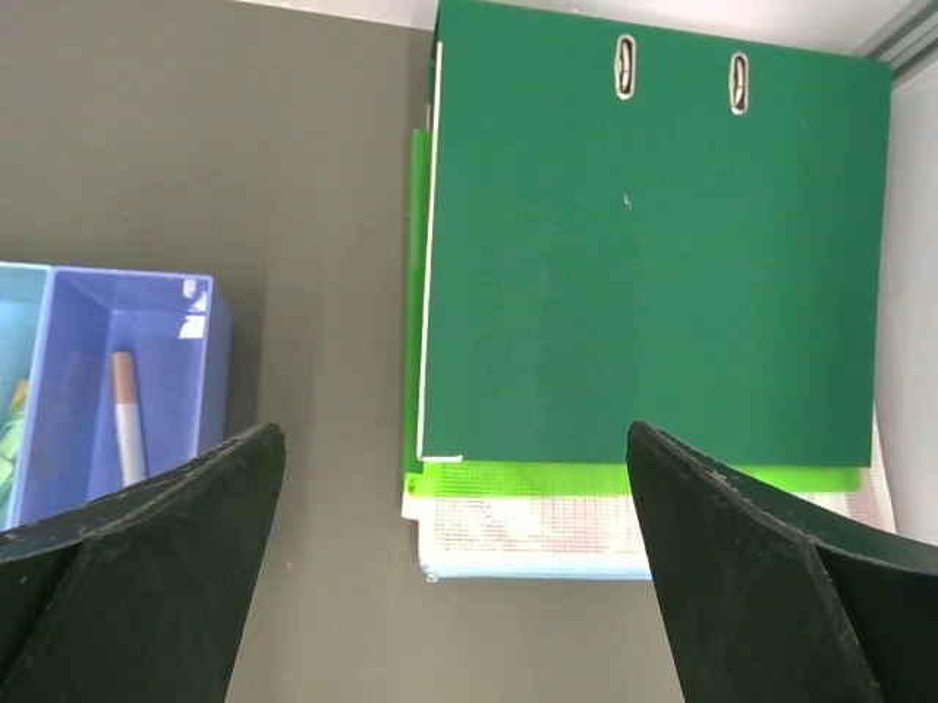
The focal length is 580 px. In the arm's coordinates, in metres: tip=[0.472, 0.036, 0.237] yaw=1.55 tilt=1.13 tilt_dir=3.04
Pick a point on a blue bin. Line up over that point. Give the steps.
Blue bin: at (167, 318)
Spot straight below the gripper: (401, 473)
Error right in the image ≈ -0.145 m
Error up in the image ≈ 0.090 m
Image right, in the arm's axes = (cos(yaw), sin(yaw)) = (cos(1.55), sin(1.55)) = (0.021, 1.000)
Image up, in the arm's axes = (-sin(yaw), cos(yaw)) = (-1.000, 0.021)
Move = error right · image right + error up · image up = -0.145 · (0.021, 1.000) + 0.090 · (-1.000, 0.021) = (-0.093, -0.143) m
New position = tip + move = (0.472, 0.036) + (-0.093, -0.143) = (0.379, -0.107) m
Length of the move = √((-0.093)² + (-0.143)²) = 0.171 m
Lined up to begin with (within 0.02 m)? 0.171 ≥ 0.02, so no
